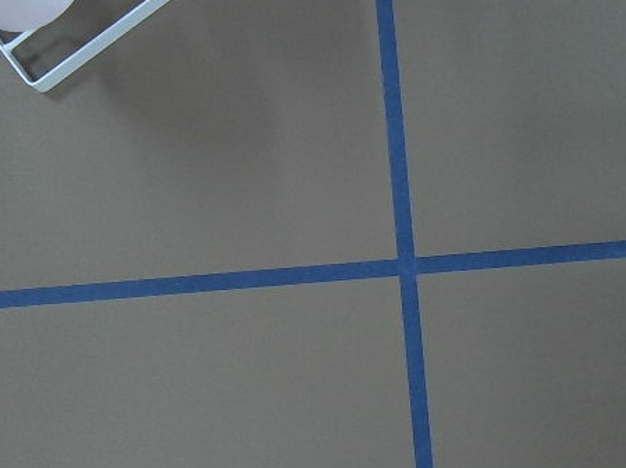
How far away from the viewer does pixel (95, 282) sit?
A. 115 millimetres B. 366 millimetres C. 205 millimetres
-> B. 366 millimetres
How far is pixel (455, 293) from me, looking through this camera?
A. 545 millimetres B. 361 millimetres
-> B. 361 millimetres
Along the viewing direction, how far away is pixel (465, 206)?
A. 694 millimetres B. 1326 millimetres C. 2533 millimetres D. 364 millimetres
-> D. 364 millimetres
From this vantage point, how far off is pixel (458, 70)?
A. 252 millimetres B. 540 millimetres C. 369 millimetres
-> C. 369 millimetres
